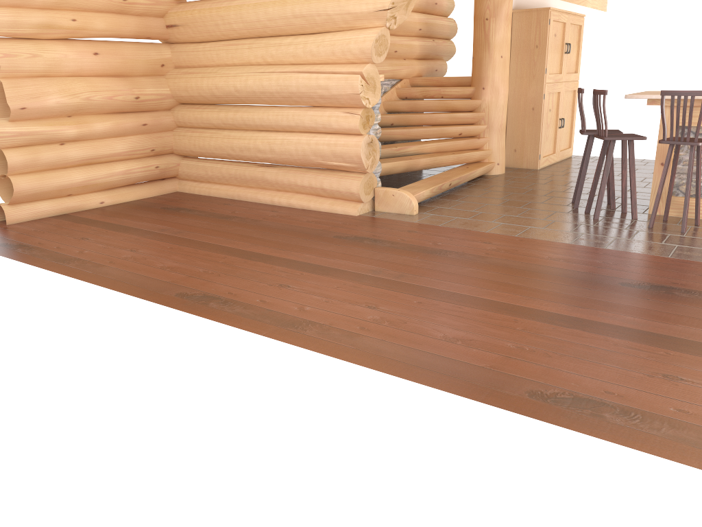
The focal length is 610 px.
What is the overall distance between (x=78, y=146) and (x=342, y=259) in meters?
4.00

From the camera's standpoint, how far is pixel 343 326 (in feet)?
12.6

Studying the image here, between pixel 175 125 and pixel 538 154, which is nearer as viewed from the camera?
pixel 175 125

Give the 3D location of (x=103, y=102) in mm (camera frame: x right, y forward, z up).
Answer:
(-2987, 7329, 1938)

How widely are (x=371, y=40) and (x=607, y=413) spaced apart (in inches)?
184

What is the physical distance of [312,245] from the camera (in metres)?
5.69

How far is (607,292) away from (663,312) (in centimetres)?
44

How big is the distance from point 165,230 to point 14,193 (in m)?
1.85

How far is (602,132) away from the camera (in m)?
6.27

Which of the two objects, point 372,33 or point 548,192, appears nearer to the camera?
point 372,33

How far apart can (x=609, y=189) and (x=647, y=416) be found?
4870 mm

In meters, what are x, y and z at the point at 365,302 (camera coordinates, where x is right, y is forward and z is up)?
(0.10, 4.24, -0.27)

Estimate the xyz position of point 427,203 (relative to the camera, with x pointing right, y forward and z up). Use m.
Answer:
(0.93, 7.40, 0.73)

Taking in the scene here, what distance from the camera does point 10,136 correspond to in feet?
21.6

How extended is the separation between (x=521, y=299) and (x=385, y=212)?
9.73 ft

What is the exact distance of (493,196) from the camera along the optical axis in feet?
25.3

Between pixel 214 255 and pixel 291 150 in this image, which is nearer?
pixel 214 255

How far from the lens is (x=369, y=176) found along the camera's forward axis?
22.5 ft

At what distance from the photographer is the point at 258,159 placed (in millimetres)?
7577

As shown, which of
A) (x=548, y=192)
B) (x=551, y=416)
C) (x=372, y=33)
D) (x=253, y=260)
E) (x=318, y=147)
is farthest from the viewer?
(x=548, y=192)

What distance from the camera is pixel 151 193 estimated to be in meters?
8.17

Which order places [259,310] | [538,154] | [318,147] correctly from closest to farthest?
[259,310], [318,147], [538,154]

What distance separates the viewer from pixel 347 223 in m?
6.50
